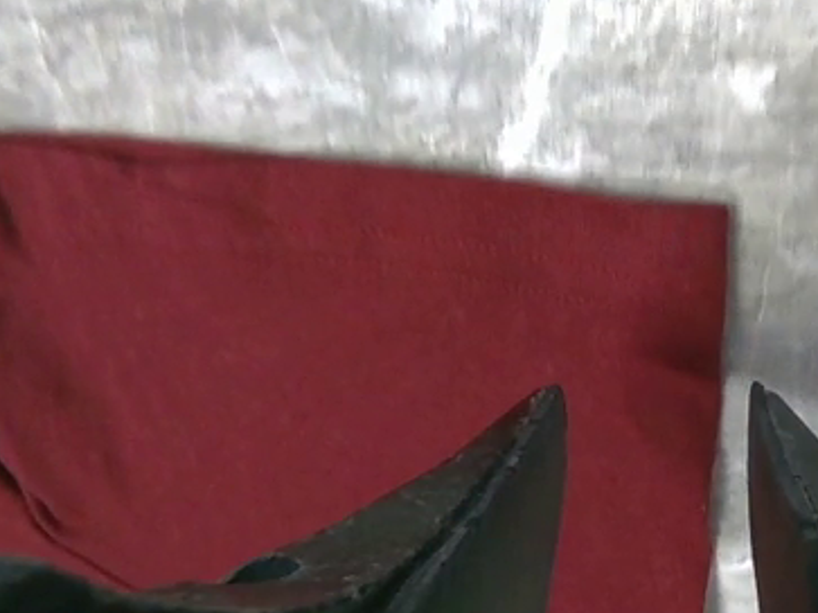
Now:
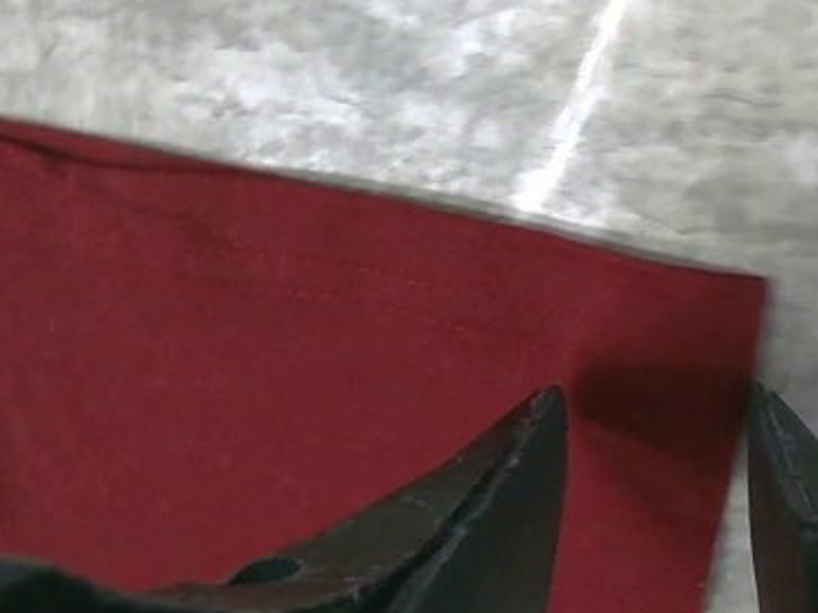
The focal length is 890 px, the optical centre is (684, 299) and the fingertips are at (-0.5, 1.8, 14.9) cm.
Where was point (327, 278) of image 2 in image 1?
[351, 245]
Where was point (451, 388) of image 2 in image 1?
[466, 337]
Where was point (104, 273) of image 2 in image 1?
[175, 260]
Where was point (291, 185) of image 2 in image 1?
[314, 164]
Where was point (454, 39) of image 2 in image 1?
[433, 14]
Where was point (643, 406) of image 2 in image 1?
[634, 339]
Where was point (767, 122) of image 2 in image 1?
[710, 55]
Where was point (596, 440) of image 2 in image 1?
[593, 375]
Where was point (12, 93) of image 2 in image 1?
[91, 110]
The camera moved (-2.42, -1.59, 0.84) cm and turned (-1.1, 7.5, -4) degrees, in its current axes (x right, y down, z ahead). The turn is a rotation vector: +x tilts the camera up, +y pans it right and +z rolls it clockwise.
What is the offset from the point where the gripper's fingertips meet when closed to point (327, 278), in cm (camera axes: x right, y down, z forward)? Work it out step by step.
Match in image 1: (351, 245)
Lens distortion: small
With the camera's turn undone = (351, 245) rotated by (1.1, -7.5, 4) degrees = (216, 195)
Shift in x = 216 - 327 = -111 px
Pixels from centre = 216 - 684 = -468 px
Depth = (focal length · move right - pixels from centre · move ahead) / shift = (890 · (-2.42) - (-468) · 0.84) / (-111) = (-2153.8 - (-393.12)) / (-111) = -1760.68 / (-111) = 15.9 cm
Right of the camera = (x - centre x) · depth / focal length = (327 - 684) · 15.9 / 890 = -6.4 cm
Down from the camera = (y - centre y) · depth / focal length = (278 - 299) · 15.9 / 890 = -0.4 cm
Offset = (right, down, depth) - fingertips = (-6.4, -0.4, 15.9) - (-0.5, 1.8, 14.9) = (-5.9, -2.2, 1.0) cm
Between the fingers? no
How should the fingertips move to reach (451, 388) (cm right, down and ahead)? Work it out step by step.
Match in image 1: (466, 337)
Lens distortion: small
With the camera's turn undone = (466, 337) rotated by (1.1, -7.5, 4) degrees = (336, 301)
Shift in x = 336 - 451 = -115 px
Pixels from centre = 336 - 684 = -348 px
Depth = (focal length · move right - pixels from centre · move ahead) / shift = (890 · (-2.42) - (-348) · 0.84) / (-115) = (-2153.8 - (-292.32)) / (-115) = -1861.48 / (-115) = 16.2 cm
Right of the camera = (x - centre x) · depth / focal length = (451 - 684) · 16.2 / 890 = -4.2 cm
Down from the camera = (y - centre y) · depth / focal length = (388 - 299) · 16.2 / 890 = 1.6 cm
Offset = (right, down, depth) - fingertips = (-4.2, 1.6, 16.2) - (-0.5, 1.8, 14.9) = (-3.7, -0.2, 1.3) cm
Between the fingers? maybe
